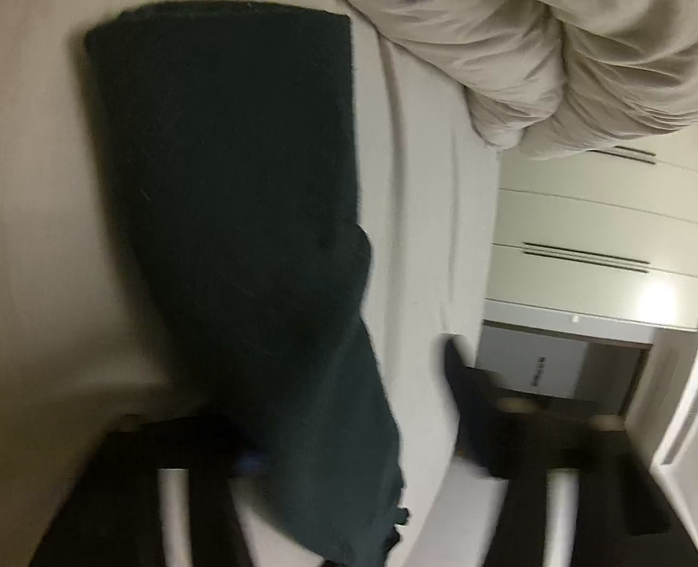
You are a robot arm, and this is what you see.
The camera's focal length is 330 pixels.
3D distance between pixel (490, 429) and pixel (297, 339)	6.8 cm
lens-to-pixel (297, 339) distance	11.0 cm
lens-to-pixel (335, 128) distance	10.7 cm
